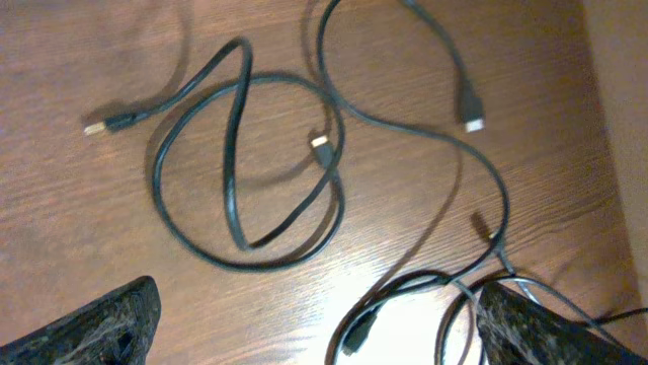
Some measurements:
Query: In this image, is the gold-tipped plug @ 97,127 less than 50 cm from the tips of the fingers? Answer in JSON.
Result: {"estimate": true}
